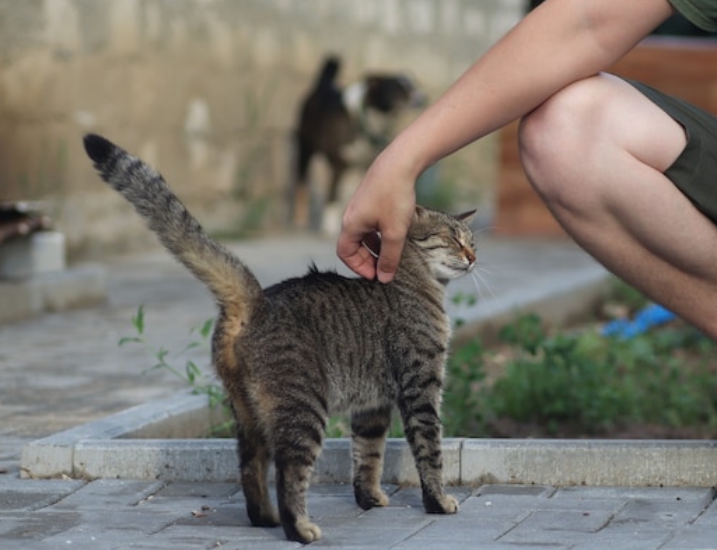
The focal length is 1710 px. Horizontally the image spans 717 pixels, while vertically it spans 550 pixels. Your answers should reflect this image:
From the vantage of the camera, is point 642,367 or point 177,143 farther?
point 177,143

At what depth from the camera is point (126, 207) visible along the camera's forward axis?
10.7 metres

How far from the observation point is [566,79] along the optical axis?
4123 millimetres

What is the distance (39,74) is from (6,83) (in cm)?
33

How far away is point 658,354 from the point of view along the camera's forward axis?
7.51 metres

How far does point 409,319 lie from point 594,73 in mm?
777

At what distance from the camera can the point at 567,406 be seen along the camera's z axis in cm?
581

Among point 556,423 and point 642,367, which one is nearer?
point 556,423

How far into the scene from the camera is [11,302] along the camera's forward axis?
7.97m

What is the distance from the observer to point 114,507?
4299 millimetres

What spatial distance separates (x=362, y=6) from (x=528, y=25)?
10.1 m

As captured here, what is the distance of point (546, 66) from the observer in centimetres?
408

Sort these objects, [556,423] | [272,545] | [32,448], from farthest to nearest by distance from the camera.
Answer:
[556,423], [32,448], [272,545]

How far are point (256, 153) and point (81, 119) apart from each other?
97.5 inches

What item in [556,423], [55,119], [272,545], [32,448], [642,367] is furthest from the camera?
[55,119]

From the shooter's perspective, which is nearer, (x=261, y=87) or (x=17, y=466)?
(x=17, y=466)

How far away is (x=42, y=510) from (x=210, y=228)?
303 inches

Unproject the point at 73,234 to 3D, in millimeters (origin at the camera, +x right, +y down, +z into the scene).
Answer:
(-1705, -243, 10226)

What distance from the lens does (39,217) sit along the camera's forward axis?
26.6ft

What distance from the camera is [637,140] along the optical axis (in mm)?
4172

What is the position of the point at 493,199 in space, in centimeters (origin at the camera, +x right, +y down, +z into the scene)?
(118, -66, 1497)

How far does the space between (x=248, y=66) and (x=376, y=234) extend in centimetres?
827

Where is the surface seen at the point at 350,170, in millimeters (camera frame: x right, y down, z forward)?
(-58, -791, 12869)
